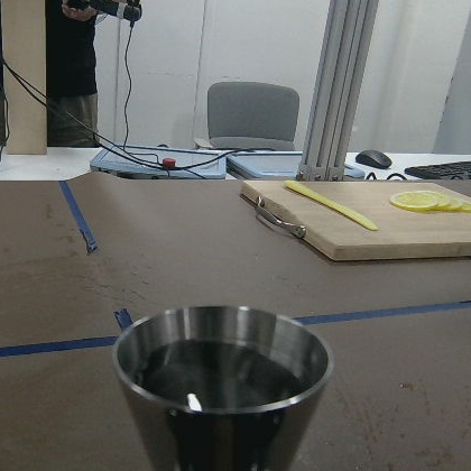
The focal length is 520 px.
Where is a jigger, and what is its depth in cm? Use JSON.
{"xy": [236, 432], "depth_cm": 16.2}
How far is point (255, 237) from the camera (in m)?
0.57
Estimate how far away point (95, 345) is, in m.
0.35
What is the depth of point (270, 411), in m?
0.16
